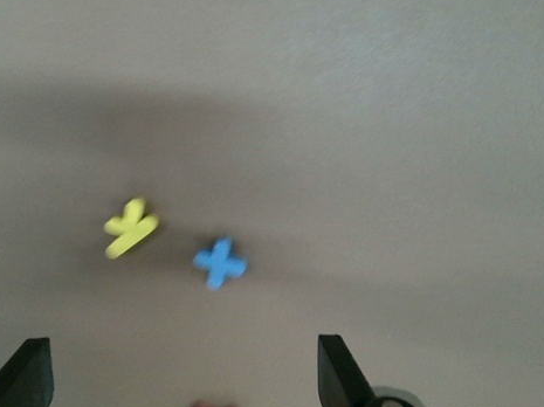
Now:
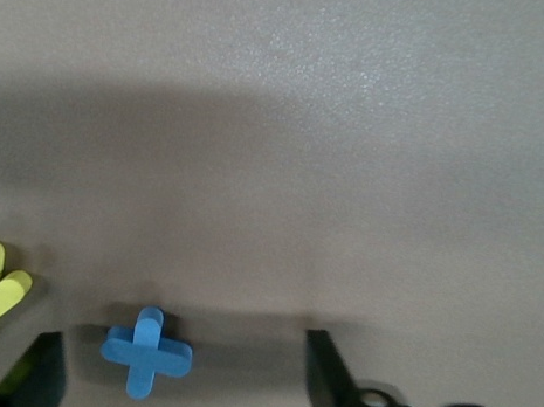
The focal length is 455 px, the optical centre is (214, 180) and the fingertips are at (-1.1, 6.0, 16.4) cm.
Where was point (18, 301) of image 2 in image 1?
[150, 231]
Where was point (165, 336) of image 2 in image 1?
[231, 253]
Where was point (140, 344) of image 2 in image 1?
[215, 258]
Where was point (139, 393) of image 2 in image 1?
[213, 287]
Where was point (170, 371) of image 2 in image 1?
[232, 274]
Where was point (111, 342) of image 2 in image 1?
[198, 257]
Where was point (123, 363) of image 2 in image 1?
[205, 269]
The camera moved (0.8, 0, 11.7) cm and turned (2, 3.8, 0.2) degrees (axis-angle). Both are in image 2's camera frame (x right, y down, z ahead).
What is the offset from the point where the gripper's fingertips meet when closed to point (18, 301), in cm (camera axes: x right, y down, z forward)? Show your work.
Match in image 1: (150, 231)
Lens distortion: small
Without the rotation = (150, 231) rotated by (-2, -3.8, -0.2) degrees = (119, 248)
Parallax in x = 119 - 18 = 101 px
Pixels from centre = 119 - 214 = -95 px
Depth = (focal length · move right - pixels from centre · move ahead) / parallax = (455 · 0.8 - (-95) · 11.7) / 101 = (364 - (-1111.5)) / 101 = 1475.5 / 101 = 14.6 cm
Right of the camera = (x - centre x) · depth / focal length = (18 - 214) · 14.6 / 455 = -6.3 cm
Down from the camera = (y - centre y) · depth / focal length = (301 - 180) · 14.6 / 455 = 3.9 cm
Offset = (right, down, depth) - fingertips = (-6.3, 3.9, 14.6) - (-1.1, 6.0, 16.4) = (-5.2, -2.1, -1.8) cm
Between the fingers? no
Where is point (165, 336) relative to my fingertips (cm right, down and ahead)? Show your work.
Match in image 1: (231, 253)
Lens distortion: small
Without the rotation = (231, 253) rotated by (-2, -3.8, -0.2) degrees = (201, 269)
Parallax in y = 269 - 336 = -67 px
Pixels from centre = 269 - 180 = 89 px
Depth = (focal length · move down - pixels from centre · move ahead) / parallax = (455 · 0 - 89 · 11.7) / (-67) = (0 - 1041.3) / (-67) = -1041.3 / (-67) = 15.5 cm
Right of the camera = (x - centre x) · depth / focal length = (165 - 214) · 15.5 / 455 = -1.7 cm
Down from the camera = (y - centre y) · depth / focal length = (336 - 180) · 15.5 / 455 = 5.3 cm
Offset = (right, down, depth) - fingertips = (-1.7, 5.3, 15.5) - (-1.1, 6.0, 16.4) = (-0.6, -0.7, -0.9) cm
Between the fingers? yes
